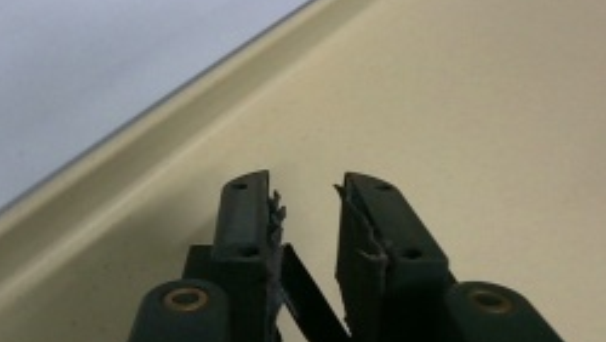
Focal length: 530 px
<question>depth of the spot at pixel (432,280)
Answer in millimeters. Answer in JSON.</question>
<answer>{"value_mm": 74}</answer>
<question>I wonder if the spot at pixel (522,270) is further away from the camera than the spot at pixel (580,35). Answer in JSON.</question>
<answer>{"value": false}</answer>
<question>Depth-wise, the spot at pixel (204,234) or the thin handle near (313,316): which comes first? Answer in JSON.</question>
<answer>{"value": "thin handle near (313,316)"}</answer>
